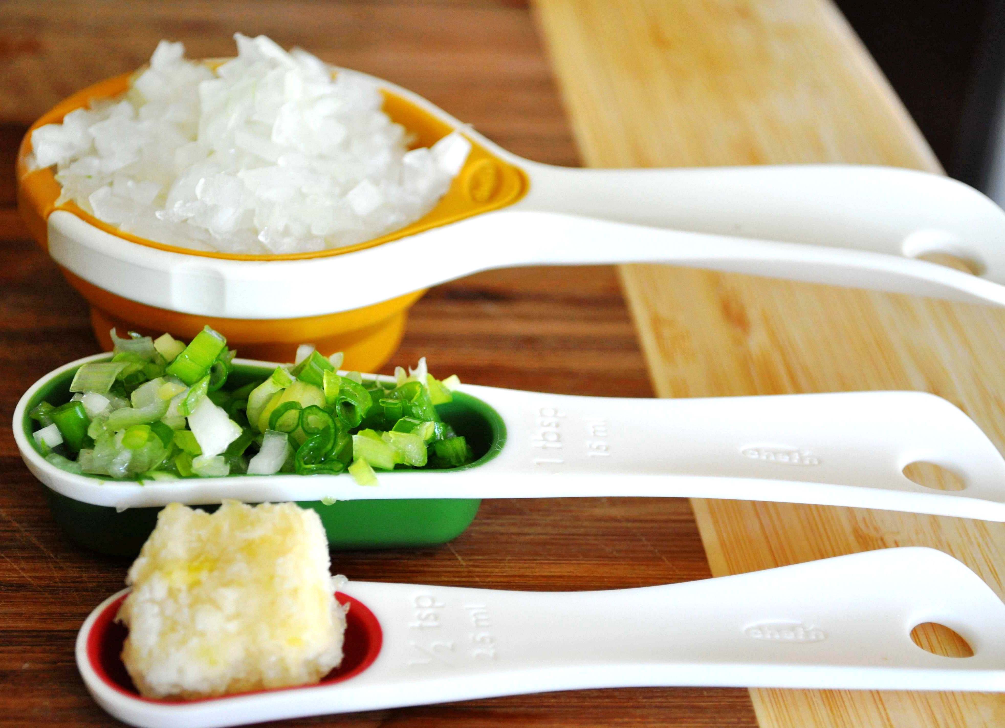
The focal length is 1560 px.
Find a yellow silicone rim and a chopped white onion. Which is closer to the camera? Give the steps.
Yellow silicone rim: pixel (423, 126), depth ~ 24.9 cm
Chopped white onion: pixel (248, 155), depth ~ 22.1 cm
Compare the depths: 22.1 < 24.9
Answer: chopped white onion
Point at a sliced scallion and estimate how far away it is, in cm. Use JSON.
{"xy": [198, 356], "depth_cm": 19.8}
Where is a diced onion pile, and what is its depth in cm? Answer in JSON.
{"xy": [241, 417], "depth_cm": 20.0}
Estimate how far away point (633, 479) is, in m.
0.20
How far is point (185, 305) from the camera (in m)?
0.21
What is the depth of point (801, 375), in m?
0.25
